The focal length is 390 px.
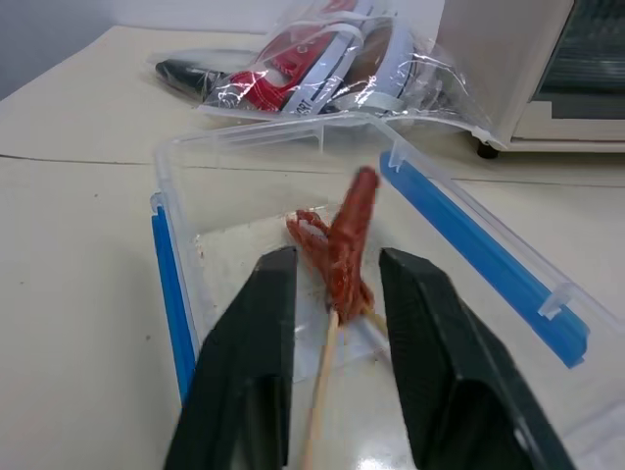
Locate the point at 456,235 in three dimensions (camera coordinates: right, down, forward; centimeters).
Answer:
(7.9, 0.0, 21.1)

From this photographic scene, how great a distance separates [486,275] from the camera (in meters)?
0.19

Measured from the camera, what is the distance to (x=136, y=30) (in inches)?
23.33

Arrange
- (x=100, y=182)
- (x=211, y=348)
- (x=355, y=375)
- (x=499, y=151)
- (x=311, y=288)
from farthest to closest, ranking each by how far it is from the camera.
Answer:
1. (x=499, y=151)
2. (x=100, y=182)
3. (x=311, y=288)
4. (x=355, y=375)
5. (x=211, y=348)

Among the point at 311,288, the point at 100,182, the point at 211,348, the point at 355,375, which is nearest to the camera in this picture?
the point at 211,348

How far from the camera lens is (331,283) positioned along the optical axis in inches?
6.97

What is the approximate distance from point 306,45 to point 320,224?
20.9 cm

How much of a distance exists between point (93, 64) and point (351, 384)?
0.51 metres

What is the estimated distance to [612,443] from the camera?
0.15 m

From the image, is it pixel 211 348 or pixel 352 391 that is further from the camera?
pixel 352 391

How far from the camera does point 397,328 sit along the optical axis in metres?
0.08

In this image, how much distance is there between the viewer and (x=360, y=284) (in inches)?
7.73

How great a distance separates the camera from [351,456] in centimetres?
14.6

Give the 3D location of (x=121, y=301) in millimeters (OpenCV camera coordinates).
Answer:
(-99, 35, 199)

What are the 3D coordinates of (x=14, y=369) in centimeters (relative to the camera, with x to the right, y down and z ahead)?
(-13.4, 6.0, 17.1)

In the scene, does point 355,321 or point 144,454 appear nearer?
point 144,454

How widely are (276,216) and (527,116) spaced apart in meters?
0.20

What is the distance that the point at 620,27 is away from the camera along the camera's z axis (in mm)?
244

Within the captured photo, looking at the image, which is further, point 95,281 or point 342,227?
point 95,281

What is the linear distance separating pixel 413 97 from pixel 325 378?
23.6 cm

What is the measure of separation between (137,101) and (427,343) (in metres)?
0.42

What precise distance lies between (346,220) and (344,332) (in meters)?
0.06

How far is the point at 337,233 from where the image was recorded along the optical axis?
0.16 metres
